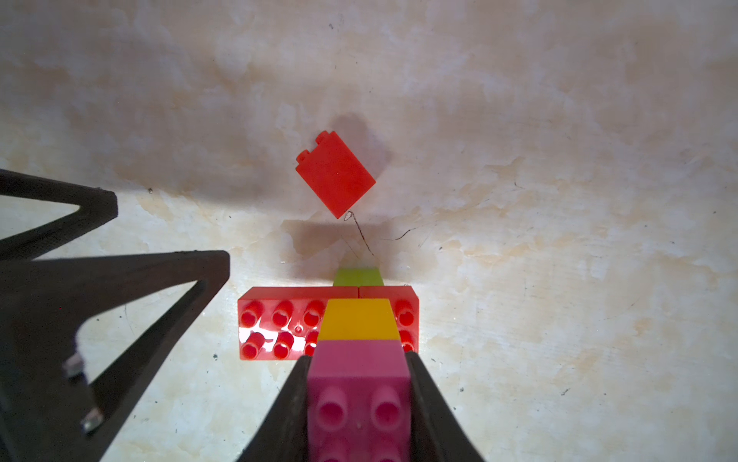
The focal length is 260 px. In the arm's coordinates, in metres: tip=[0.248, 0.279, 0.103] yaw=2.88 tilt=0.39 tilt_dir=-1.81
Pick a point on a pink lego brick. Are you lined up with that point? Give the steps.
Pink lego brick: pixel (359, 395)
Going straight down, the gripper lands at: (361, 370)
Offset right in the picture ≈ 0.000 m
Offset up in the picture ≈ 0.004 m
Picture right, in the arm's axes = (cos(yaw), sin(yaw)) = (cos(2.88), sin(2.88)) = (-0.966, 0.259)
Picture up, in the arm's axes = (-sin(yaw), cos(yaw)) = (-0.259, -0.966)
Move = offset right * picture right + offset up * picture up = 0.000 * (-0.966, 0.259) + 0.004 * (-0.259, -0.966) = (-0.001, -0.004) m
Goal = tip + move = (0.248, 0.279) + (-0.001, -0.004) = (0.247, 0.275) m
Length of the move = sqrt((-0.001)^2 + (-0.004)^2) = 0.004 m
Lined up (within 0.02 m)? 0.004 < 0.02, so yes
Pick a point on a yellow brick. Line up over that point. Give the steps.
Yellow brick: pixel (359, 320)
Going straight down, the gripper lands at: (361, 370)
Offset right in the picture ≈ -0.001 m
Offset up in the picture ≈ 0.011 m
Picture right, in the arm's axes = (cos(yaw), sin(yaw)) = (cos(2.88), sin(2.88)) = (-0.966, 0.259)
Picture up, in the arm's axes = (-sin(yaw), cos(yaw)) = (-0.259, -0.966)
Move = offset right * picture right + offset up * picture up = -0.001 * (-0.966, 0.259) + 0.011 * (-0.259, -0.966) = (-0.002, -0.011) m
Goal = tip + move = (0.248, 0.279) + (-0.002, -0.011) = (0.246, 0.268) m
Length of the move = sqrt((-0.002)^2 + (-0.011)^2) = 0.011 m
Already lined up (within 0.02 m)? 0.011 < 0.02, so yes
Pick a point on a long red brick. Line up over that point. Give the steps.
Long red brick: pixel (279, 324)
Going straight down, the gripper lands at: (361, 370)
Offset right in the picture ≈ -0.043 m
Offset up in the picture ≈ -0.002 m
Picture right, in the arm's axes = (cos(yaw), sin(yaw)) = (cos(2.88), sin(2.88)) = (-0.966, 0.259)
Picture up, in the arm's axes = (-sin(yaw), cos(yaw)) = (-0.259, -0.966)
Move = offset right * picture right + offset up * picture up = -0.043 * (-0.966, 0.259) + (-0.002) * (-0.259, -0.966) = (0.042, -0.009) m
Goal = tip + move = (0.248, 0.279) + (0.042, -0.009) = (0.290, 0.270) m
Length of the move = sqrt(0.042^2 + (-0.009)^2) = 0.043 m
Already lined up (within 0.02 m)? 0.043 >= 0.02, so no
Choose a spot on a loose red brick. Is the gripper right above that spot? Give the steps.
Loose red brick: pixel (335, 180)
Going straight down, the gripper lands at: (361, 370)
Offset right in the picture ≈ -0.016 m
Offset up in the picture ≈ 0.069 m
Picture right, in the arm's axes = (cos(yaw), sin(yaw)) = (cos(2.88), sin(2.88)) = (-0.966, 0.259)
Picture up, in the arm's axes = (-sin(yaw), cos(yaw)) = (-0.259, -0.966)
Move = offset right * picture right + offset up * picture up = -0.016 * (-0.966, 0.259) + 0.069 * (-0.259, -0.966) = (-0.002, -0.071) m
Goal = tip + move = (0.248, 0.279) + (-0.002, -0.071) = (0.246, 0.208) m
Length of the move = sqrt((-0.002)^2 + (-0.071)^2) = 0.071 m
Lined up (within 0.02 m)? 0.071 >= 0.02, so no
